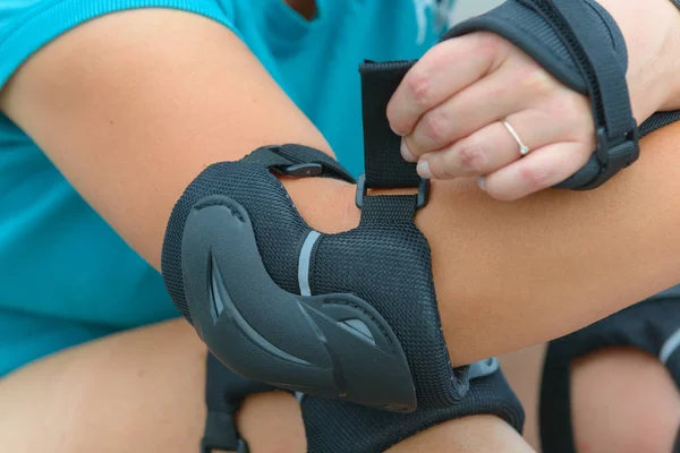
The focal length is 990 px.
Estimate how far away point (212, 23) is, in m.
0.729
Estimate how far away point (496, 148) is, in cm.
57.7
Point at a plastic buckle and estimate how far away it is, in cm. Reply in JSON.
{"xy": [365, 190], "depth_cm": 67.3}
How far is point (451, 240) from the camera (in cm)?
64.0
